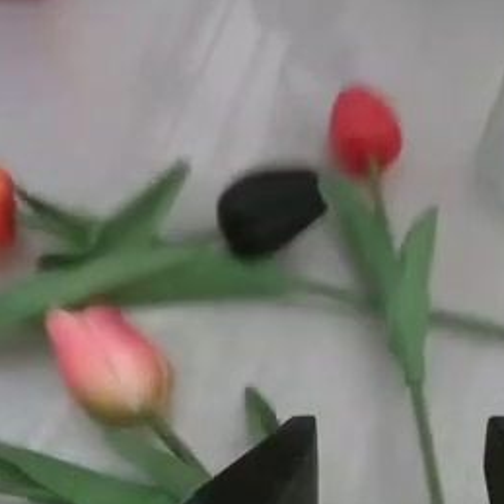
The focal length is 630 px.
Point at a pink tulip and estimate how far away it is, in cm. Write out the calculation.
Pixel: (111, 362)
Edge pixels: (94, 306), (131, 421)
Apparent size = sqrt((131 - 94)**2 + (421 - 306)**2) = 121 px
Real size ~ 4.1 cm
Distance from the camera = focal length * real size / apparent size = 630 * 4.1 / 121 = 21.3 cm
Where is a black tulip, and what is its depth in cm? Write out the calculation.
Pixel: (271, 205)
Edge pixels: (218, 225), (319, 196)
Apparent size = sqrt((319 - 218)**2 + (225 - 196)**2) = 105 px
Real size ~ 4.2 cm
Distance from the camera = focal length * real size / apparent size = 630 * 4.2 / 105 = 25.2 cm
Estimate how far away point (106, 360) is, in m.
0.202
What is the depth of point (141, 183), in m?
0.273
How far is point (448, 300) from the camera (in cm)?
28.4
